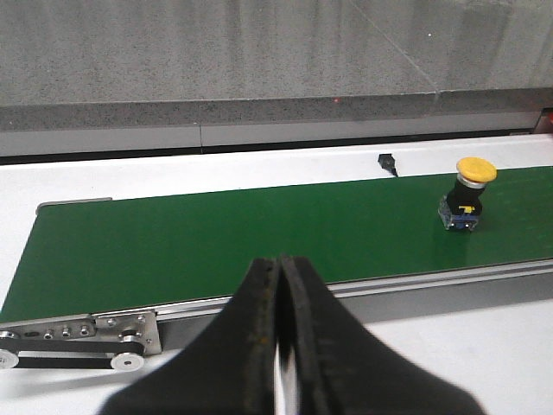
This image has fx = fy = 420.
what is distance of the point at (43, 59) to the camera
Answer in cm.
Around 69.7 centimeters.

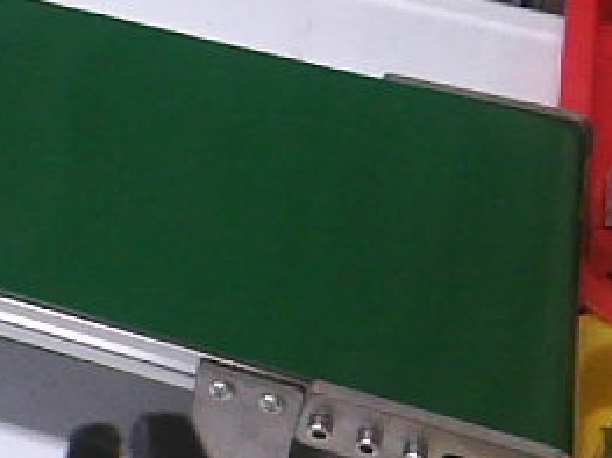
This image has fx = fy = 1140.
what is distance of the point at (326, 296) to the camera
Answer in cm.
Around 37.0 centimeters.

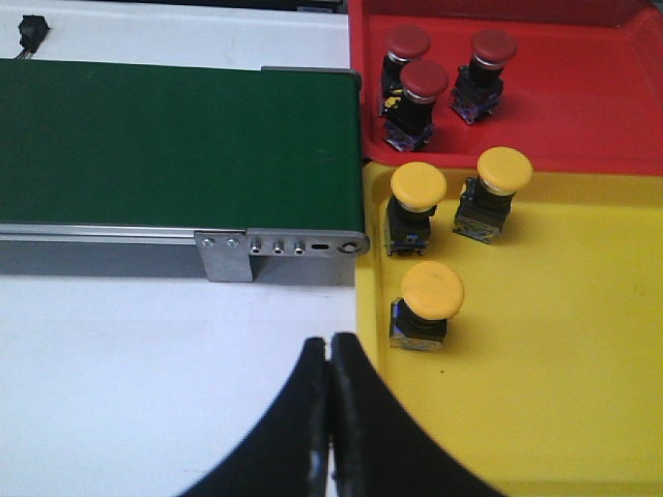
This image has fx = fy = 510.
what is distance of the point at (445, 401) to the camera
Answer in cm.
Around 34.2 centimeters.

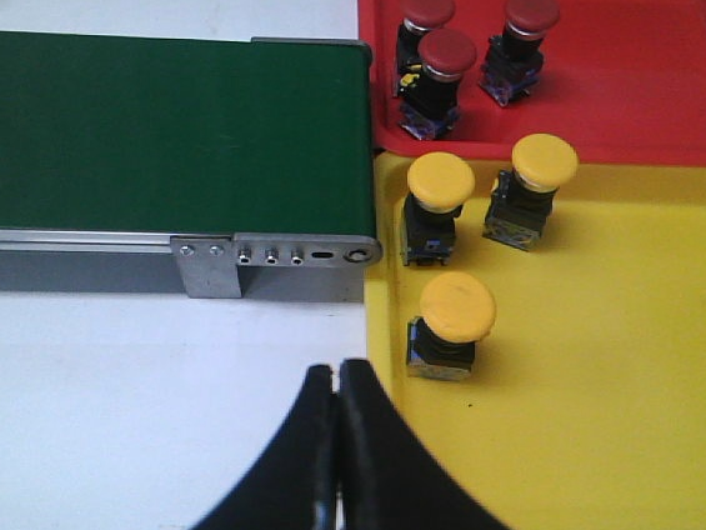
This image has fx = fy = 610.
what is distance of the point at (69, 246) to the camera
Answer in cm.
Around 32.5 centimeters.

